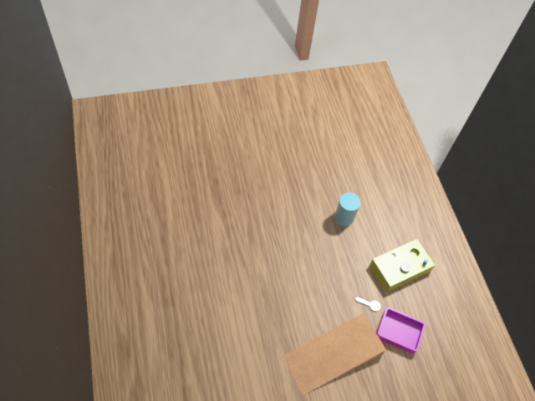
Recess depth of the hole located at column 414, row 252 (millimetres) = 10
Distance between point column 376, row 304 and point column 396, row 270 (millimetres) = 77
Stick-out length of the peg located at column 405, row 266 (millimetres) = 6
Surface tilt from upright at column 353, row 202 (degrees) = 90
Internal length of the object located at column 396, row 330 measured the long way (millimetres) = 70
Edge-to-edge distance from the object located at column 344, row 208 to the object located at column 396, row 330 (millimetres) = 191
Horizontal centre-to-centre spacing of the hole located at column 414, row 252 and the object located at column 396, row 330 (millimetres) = 158
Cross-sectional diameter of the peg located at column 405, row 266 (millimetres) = 19
